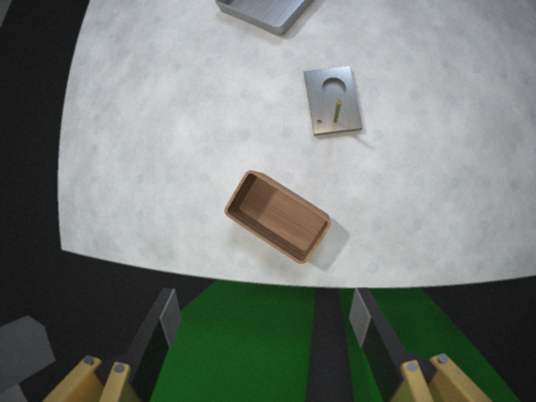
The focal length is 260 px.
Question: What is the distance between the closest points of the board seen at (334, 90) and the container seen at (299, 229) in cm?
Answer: 6.2 cm

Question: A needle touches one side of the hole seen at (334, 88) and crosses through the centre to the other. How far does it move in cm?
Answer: 2.6 cm

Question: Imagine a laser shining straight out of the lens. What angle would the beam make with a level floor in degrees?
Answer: 79 degrees

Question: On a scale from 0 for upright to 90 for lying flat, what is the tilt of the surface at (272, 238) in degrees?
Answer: 1 degree

